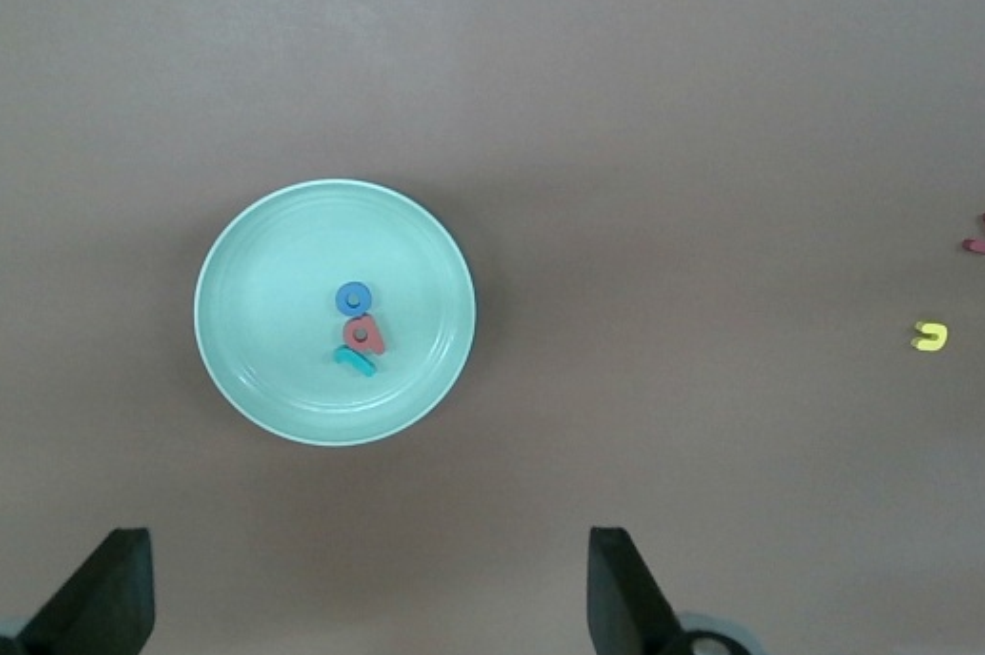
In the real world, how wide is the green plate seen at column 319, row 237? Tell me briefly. roughly 0.198 m
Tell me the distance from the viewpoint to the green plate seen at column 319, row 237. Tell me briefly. Around 0.530 m.
